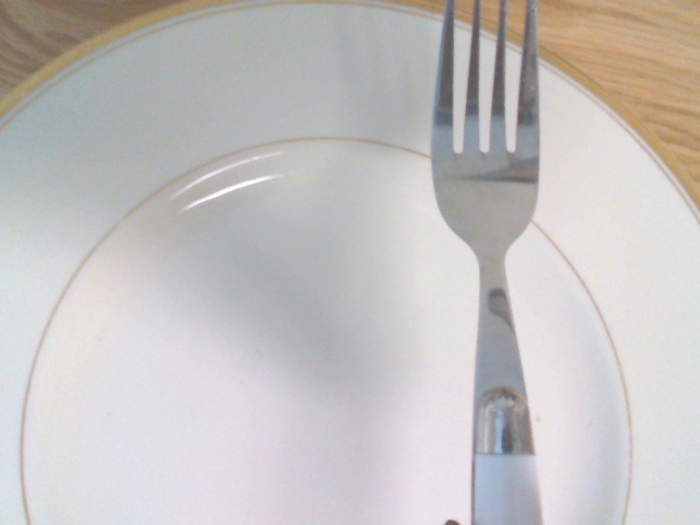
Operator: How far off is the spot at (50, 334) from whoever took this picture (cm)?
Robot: 18.6
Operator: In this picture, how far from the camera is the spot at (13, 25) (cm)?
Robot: 21.0
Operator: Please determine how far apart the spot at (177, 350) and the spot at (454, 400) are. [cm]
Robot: 8.3
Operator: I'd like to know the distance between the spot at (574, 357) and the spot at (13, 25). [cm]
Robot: 20.2
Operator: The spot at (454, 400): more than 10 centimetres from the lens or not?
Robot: yes
